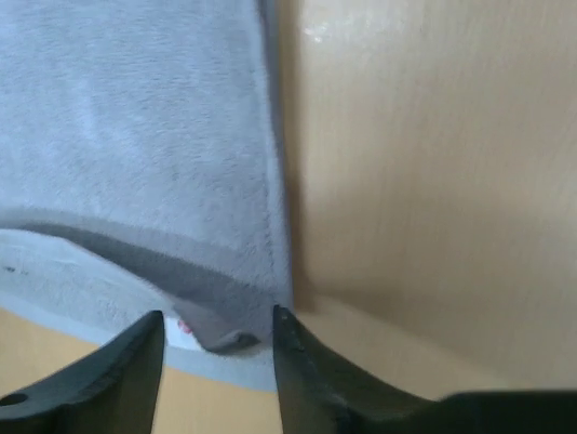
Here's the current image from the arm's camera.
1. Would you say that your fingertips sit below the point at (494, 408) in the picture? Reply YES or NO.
NO
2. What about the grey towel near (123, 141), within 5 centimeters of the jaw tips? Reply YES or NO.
NO
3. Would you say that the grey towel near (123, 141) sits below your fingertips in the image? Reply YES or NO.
NO
